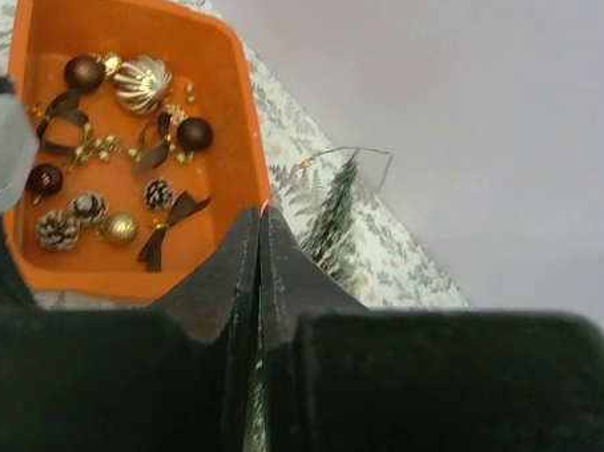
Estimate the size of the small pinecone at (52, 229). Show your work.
True span ≈ 4.1 cm
Edge pixels: (35, 229), (77, 229)
Apparent span = 77 − 35 = 42 px
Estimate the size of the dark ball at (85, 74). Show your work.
True span ≈ 4.8 cm
Edge pixels: (64, 74), (104, 74)
Apparent span = 104 − 64 = 40 px
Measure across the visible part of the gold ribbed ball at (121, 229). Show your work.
True span ≈ 4.0 cm
Edge pixels: (100, 229), (137, 229)
Apparent span = 137 − 100 = 37 px
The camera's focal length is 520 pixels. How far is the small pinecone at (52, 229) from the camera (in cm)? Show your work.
Depth = focal length × true span / apparent span = 520 × 4.1 / 42 = 50.8 cm
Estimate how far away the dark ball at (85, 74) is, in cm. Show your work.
Depth = focal length × true span / apparent span = 520 × 4.8 / 40 = 62.4 cm
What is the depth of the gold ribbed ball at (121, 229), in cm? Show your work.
Depth = focal length × true span / apparent span = 520 × 4.0 / 37 = 56.2 cm
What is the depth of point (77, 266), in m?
0.560
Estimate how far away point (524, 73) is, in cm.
61.7
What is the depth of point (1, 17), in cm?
68.5
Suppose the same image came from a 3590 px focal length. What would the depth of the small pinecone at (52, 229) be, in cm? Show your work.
Depth = focal length × true span / apparent span = 3590 × 4.1 / 42 = 350.5 cm
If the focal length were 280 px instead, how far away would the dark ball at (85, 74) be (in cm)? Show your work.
Depth = focal length × true span / apparent span = 280 × 4.8 / 40 = 33.6 cm
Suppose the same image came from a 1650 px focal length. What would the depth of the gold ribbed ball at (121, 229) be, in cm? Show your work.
Depth = focal length × true span / apparent span = 1650 × 4.0 / 37 = 178.4 cm
